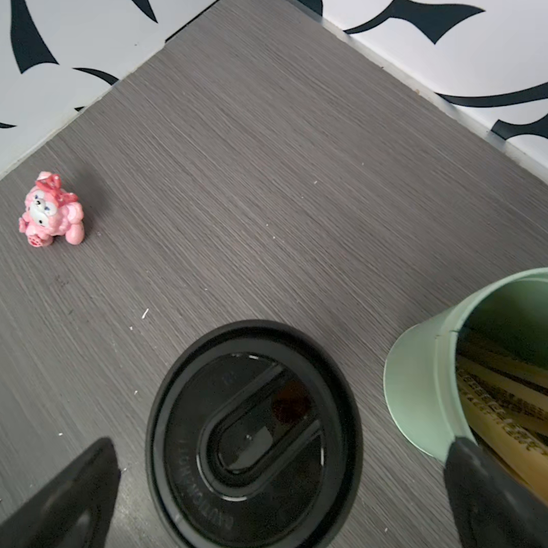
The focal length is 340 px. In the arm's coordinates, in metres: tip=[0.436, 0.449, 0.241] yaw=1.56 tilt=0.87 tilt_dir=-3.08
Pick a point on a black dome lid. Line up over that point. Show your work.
Black dome lid: pixel (253, 440)
Where the gripper would land: (297, 443)
Offset right in the picture ≈ -0.017 m
Offset up in the picture ≈ 0.001 m
Picture right, in the arm's axes = (cos(yaw), sin(yaw)) = (cos(1.56), sin(1.56)) = (0.011, 1.000)
Picture up, in the arm's axes = (-sin(yaw), cos(yaw)) = (-1.000, 0.011)
Move = offset right · picture right + offset up · picture up = -0.017 · (0.011, 1.000) + 0.001 · (-1.000, 0.011) = (-0.001, -0.017) m
Goal = tip + move = (0.436, 0.449) + (-0.001, -0.017) = (0.435, 0.432) m
Distance to move = √((-0.001)² + (-0.017)²) = 0.017 m
Lined up already (within 0.02 m)? 0.017 < 0.02, so yes
